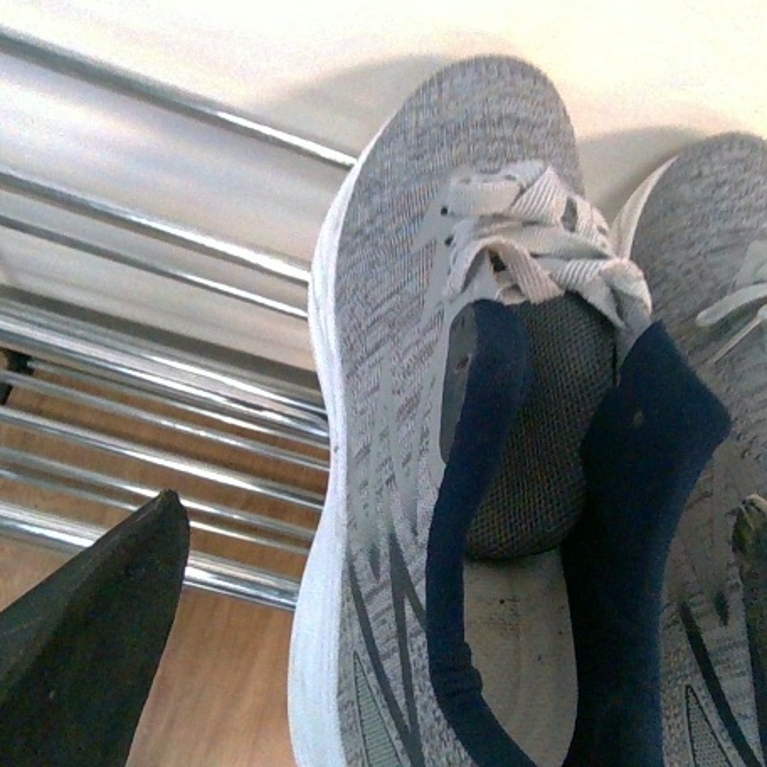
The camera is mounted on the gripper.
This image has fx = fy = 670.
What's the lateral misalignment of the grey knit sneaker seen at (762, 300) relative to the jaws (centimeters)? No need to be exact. Right 10 cm.
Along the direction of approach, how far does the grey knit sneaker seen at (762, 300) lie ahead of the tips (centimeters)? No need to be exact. 11 cm.
